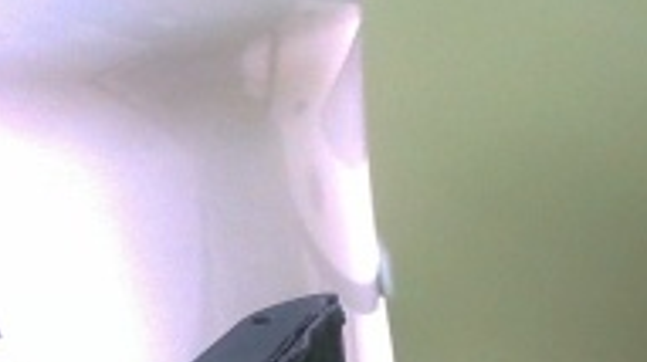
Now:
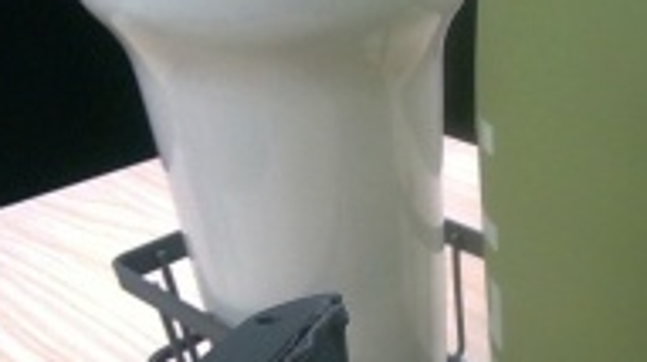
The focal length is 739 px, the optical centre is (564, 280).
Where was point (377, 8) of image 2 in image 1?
[255, 6]
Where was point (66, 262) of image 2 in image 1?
out of view
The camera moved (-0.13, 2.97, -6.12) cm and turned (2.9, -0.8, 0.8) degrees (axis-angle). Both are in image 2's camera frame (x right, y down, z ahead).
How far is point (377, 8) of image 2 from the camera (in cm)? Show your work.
Same point in image 1: (255, 6)
Lens distortion: small
With the camera's turn undone = (255, 6) rotated by (-2.9, 0.8, -0.8) degrees = (269, 53)
Disparity in x = 269 - 377 = -108 px
Pixels from centre = 269 - 564 = -295 px
Depth = (focal length * move right - pixels from centre * move ahead) / disparity = (739 * (-0.13) - (-295) * (-6.12)) / (-108) = (-96.07 - 1805.4) / (-108) = -1901.47 / (-108) = 17.6 cm
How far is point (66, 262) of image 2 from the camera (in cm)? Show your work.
Same point in image 1: out of view, so can't triangulate
Depth: about 42.8 cm
